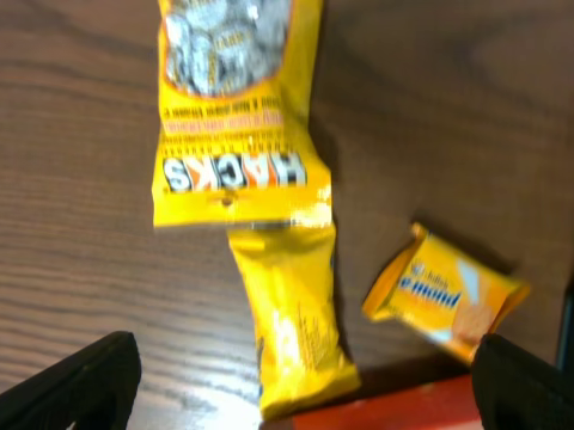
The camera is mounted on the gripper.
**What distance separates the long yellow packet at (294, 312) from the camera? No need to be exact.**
Approximately 0.22m.

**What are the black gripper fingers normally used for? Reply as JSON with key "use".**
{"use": "grasping objects"}

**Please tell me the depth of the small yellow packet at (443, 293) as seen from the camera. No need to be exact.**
Approximately 0.22m.

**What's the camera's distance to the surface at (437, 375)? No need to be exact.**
Approximately 0.25m.

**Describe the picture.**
Three yellow packets and part of a red object lie on a dark wooden surface, with two black gripper fingers at the bottom corners.

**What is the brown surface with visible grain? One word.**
Table

